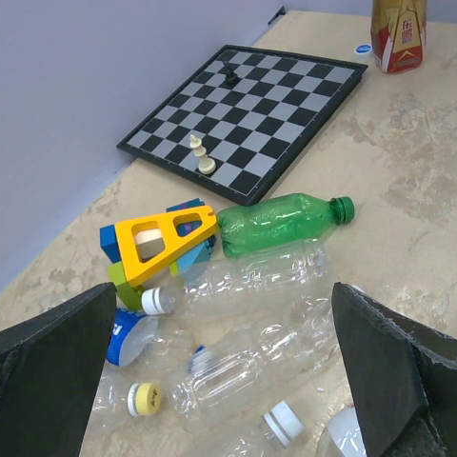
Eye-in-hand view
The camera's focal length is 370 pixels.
Which side of the image would the green bottle @ (x=266, y=224) move toward on its way to the yellow cap @ (x=145, y=395), the left or the right?
[A] left
[B] right
[A]
Looking at the picture, is the green cap @ (x=344, y=208) to the right or to the left of the fingertips?
[A] right
[B] left
[A]
Which way in the frame, right or left, does the white cap @ (x=282, y=421) need to be nudged to align with the gripper?
[A] right
[B] left
[B]
Is the white cap @ (x=282, y=421) down or up from the green cap @ (x=344, y=208) as it appears in the image?
[A] up
[B] down
[B]
To get to the yellow cap @ (x=145, y=395), what vertical direction in the photo does the green cap @ (x=344, y=208) need to move in?
[A] up
[B] down
[B]
